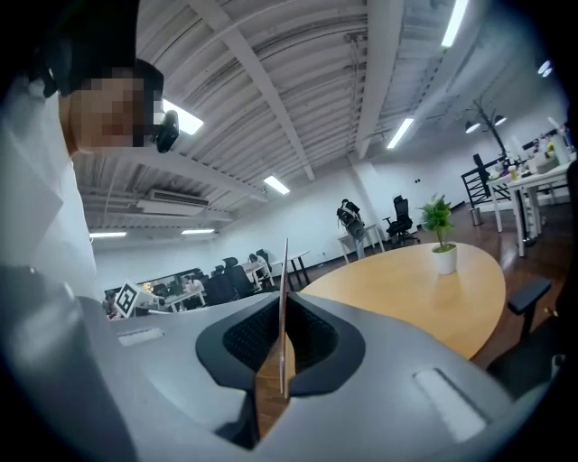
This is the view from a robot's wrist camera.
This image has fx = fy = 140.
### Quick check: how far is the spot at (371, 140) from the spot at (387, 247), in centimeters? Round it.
About 323 cm.

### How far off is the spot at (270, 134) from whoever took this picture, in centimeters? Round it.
I'd say 225 cm.

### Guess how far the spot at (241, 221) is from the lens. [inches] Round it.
Roughly 205 in.

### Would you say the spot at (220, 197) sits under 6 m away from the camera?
yes

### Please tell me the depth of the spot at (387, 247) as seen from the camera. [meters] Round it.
I'd estimate 3.14 m.

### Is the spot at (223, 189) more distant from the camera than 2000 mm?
yes

